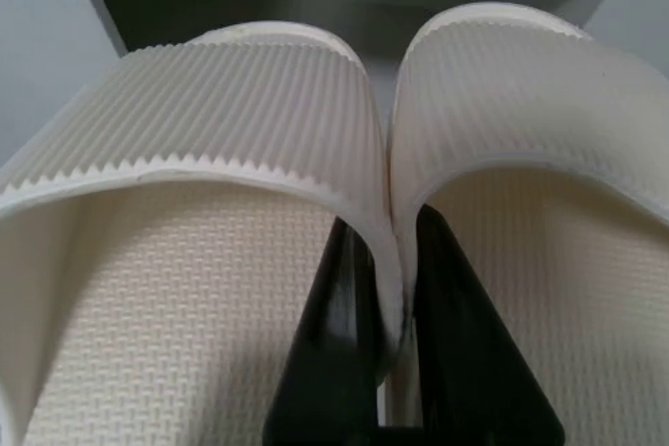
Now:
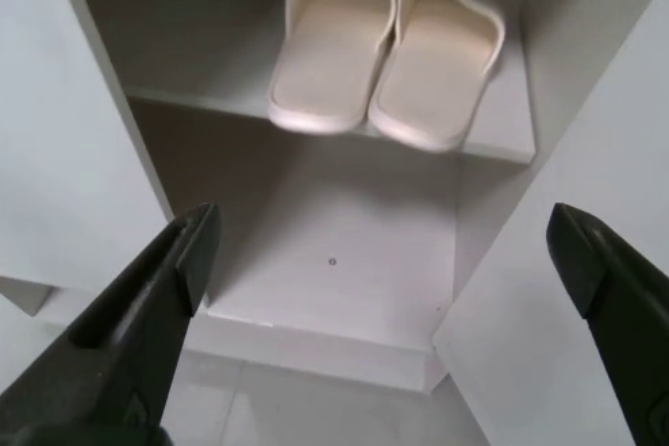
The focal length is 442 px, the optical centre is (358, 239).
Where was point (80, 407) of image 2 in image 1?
on the gripper
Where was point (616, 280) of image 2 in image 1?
on the gripper
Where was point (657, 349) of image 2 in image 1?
on the gripper
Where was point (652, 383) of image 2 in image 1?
on the gripper
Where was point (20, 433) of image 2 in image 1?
on the gripper
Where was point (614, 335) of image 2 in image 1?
on the gripper
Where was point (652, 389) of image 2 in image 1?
on the gripper
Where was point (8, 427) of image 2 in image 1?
on the gripper
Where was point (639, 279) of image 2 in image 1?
on the gripper
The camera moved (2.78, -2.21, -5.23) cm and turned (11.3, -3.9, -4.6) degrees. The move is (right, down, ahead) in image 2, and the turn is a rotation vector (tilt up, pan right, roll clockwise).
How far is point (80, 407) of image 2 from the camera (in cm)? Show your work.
Same point in image 1: it moves with the camera, so can't triangulate
Estimated depth ≈ 6.2 cm
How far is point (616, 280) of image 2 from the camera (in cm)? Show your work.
Same point in image 1: it moves with the camera, so can't triangulate
Estimated depth ≈ 9.2 cm
